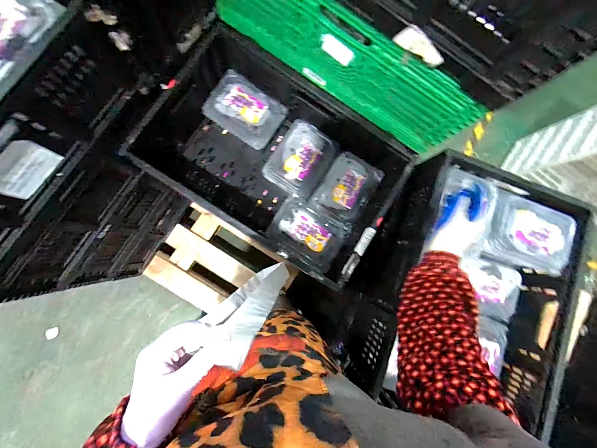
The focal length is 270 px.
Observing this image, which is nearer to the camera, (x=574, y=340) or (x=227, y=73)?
(x=227, y=73)

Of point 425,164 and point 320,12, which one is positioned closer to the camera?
point 320,12

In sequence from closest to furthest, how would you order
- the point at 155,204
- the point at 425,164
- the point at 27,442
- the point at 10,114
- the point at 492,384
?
the point at 492,384 → the point at 10,114 → the point at 425,164 → the point at 155,204 → the point at 27,442

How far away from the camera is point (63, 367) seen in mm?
1392

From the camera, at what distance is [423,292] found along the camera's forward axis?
18.24 inches

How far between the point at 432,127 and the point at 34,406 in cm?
224.2

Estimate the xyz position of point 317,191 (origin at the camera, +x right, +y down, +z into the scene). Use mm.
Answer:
(55, -97, 787)

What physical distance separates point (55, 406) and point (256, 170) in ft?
5.76

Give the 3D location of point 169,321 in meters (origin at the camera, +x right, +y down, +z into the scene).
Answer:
(-0.667, 0.508, 1.382)

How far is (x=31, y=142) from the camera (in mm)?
462

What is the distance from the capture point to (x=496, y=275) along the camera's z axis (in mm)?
725

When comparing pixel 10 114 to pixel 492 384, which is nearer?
pixel 492 384

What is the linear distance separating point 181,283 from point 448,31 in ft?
4.02

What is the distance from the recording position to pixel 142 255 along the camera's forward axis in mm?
1121

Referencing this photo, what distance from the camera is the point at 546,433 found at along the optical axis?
57.2 centimetres

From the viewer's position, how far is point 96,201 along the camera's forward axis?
2.298ft

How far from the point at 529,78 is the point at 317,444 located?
52.0 cm

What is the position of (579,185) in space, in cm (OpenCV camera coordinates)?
(170.3, -23.4, 161.4)

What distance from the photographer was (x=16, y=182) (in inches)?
18.89

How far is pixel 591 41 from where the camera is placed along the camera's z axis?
12.00 inches

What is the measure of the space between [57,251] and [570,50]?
3.397ft

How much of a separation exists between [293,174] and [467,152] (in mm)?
1435

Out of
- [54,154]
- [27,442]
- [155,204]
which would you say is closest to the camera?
[54,154]
